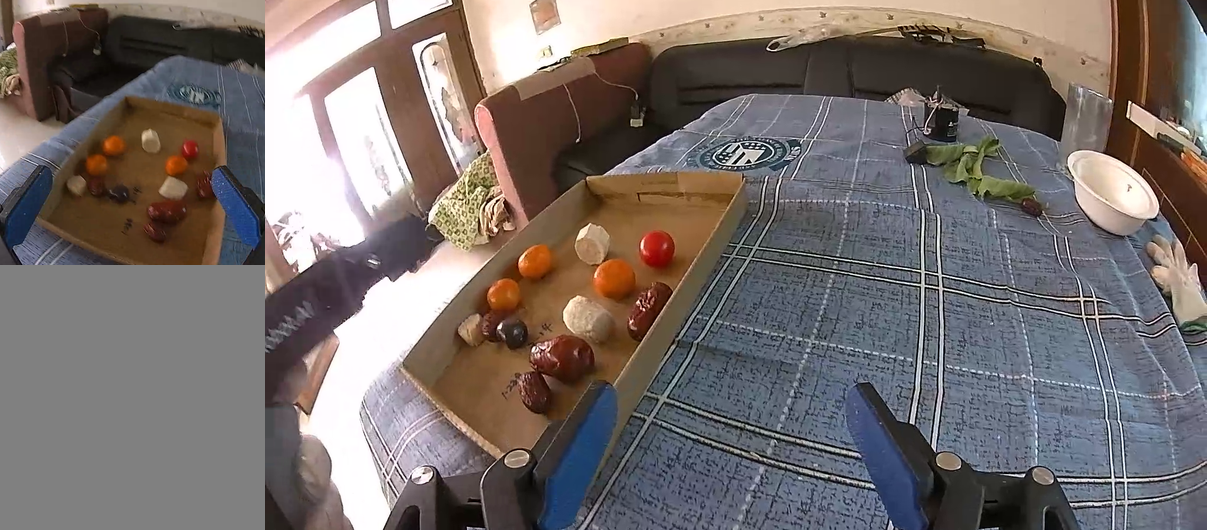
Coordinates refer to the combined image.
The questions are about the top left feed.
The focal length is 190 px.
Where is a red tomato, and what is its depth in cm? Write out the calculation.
Position in the image: (190, 149)
Endpoints: (189, 140), (189, 161)
Apparent size = 161 - 140 = 21 px
Physical size: about 3.4 cm
Depth = focal length * physical size / apparent size = 190 * 3.4 / 21 = 30.8 cm
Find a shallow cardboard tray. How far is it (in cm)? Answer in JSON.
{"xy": [218, 147], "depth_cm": 29.0}
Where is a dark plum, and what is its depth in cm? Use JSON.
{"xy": [118, 193], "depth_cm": 21.9}
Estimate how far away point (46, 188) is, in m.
0.093
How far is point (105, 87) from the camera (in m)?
1.333
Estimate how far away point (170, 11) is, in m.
1.533
